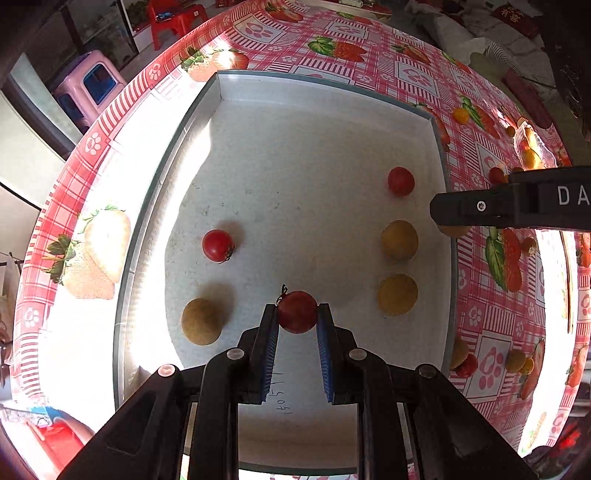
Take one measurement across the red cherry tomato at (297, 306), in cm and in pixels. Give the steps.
Actual size ≈ 2.3 cm
Opposite edges: (289, 332), (303, 291)
Apparent size = sqrt((303 - 289)^2 + (332 - 291)^2) = 43 px
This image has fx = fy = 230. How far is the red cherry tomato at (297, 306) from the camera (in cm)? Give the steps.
Distance = focal length * actual size / apparent size = 230 * 2.3 / 43 = 12.3 cm
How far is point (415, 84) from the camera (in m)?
0.23
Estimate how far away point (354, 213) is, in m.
0.16
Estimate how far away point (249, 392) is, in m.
0.06
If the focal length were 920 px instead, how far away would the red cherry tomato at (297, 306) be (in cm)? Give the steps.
Distance = focal length * actual size / apparent size = 920 * 2.3 / 43 = 49.2 cm
